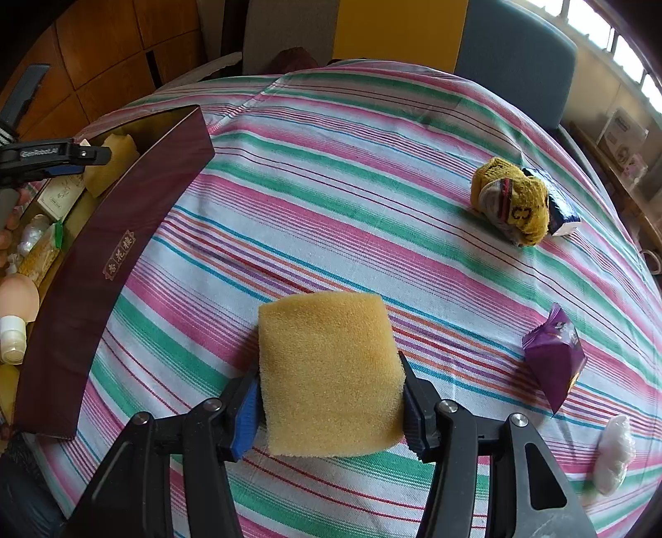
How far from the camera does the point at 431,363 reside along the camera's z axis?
12.3cm

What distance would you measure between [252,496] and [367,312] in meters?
0.104

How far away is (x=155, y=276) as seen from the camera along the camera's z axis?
13.6 cm

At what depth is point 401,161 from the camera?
7.75 inches

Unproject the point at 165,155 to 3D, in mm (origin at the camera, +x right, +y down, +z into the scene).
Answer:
(-116, -95, 133)

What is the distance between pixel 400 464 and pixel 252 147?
25.7cm

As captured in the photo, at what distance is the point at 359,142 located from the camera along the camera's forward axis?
0.207 m

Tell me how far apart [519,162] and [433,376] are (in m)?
0.266

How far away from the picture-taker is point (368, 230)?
0.160 meters

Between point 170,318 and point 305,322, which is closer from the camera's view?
point 305,322

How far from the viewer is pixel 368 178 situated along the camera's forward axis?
0.184 metres

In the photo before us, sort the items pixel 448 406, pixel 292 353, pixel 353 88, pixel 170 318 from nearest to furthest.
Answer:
1. pixel 448 406
2. pixel 292 353
3. pixel 170 318
4. pixel 353 88

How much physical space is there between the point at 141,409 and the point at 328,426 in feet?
0.346

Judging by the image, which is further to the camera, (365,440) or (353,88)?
(353,88)

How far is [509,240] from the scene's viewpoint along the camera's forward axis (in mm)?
165

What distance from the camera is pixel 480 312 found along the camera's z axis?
13.7cm

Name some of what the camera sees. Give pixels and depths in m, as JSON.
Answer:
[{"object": "striped cloth-covered worktop", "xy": [351, 186], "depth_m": 0.179}, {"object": "yellow square foam sponge", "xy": [331, 372], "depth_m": 0.091}, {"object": "yellow rolled sock", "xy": [513, 202], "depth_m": 0.133}]

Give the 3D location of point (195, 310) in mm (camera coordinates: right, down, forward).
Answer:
(-76, 12, 129)
